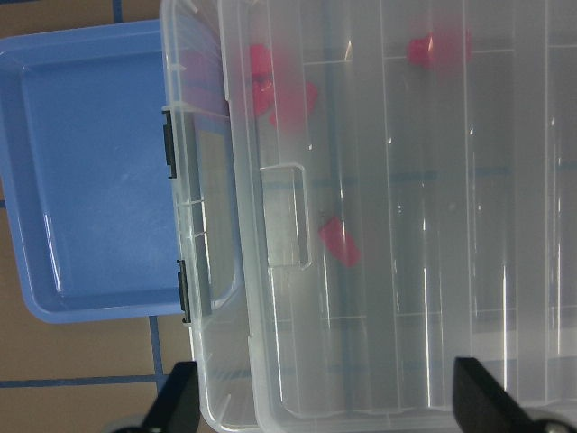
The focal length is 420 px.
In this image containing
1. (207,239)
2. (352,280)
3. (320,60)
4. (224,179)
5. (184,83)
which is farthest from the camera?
(352,280)

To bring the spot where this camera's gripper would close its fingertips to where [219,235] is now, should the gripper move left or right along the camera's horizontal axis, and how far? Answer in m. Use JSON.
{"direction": "left", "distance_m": 0.078}

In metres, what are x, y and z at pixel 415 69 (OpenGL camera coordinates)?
(0.134, 0.161, -0.451)

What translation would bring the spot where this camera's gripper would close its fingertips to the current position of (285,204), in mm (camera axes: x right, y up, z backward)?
(-19, 73, -317)

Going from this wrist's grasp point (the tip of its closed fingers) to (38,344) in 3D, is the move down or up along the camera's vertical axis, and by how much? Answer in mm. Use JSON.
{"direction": "down", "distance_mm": 98}

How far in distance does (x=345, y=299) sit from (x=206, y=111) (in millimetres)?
266

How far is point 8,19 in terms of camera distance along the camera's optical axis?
0.466 meters

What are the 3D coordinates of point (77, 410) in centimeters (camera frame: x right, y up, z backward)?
(-26.9, -24.2, -52.4)

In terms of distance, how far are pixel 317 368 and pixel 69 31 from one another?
468 millimetres

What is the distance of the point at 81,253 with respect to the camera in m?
0.495

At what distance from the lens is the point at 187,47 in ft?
1.064

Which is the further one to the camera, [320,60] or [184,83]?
[320,60]

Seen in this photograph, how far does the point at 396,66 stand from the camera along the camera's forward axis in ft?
1.482

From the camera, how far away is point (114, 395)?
1.702ft

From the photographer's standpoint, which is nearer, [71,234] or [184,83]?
[184,83]

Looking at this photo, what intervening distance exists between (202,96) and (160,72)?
146 mm

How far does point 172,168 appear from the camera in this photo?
0.320 meters

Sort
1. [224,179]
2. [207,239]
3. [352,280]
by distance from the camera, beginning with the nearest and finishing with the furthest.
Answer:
[207,239], [224,179], [352,280]

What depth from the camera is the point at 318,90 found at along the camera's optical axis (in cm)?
45.7

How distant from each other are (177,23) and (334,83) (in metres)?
0.201

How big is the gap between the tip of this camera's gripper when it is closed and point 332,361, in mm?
361

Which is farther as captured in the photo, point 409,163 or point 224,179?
point 409,163

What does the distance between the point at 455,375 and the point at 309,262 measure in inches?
13.58

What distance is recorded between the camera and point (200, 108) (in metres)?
0.348

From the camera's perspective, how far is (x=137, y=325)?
50.5 cm

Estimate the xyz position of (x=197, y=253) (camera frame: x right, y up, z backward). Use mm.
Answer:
(-73, -28, -328)

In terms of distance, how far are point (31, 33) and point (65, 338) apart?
1.174ft
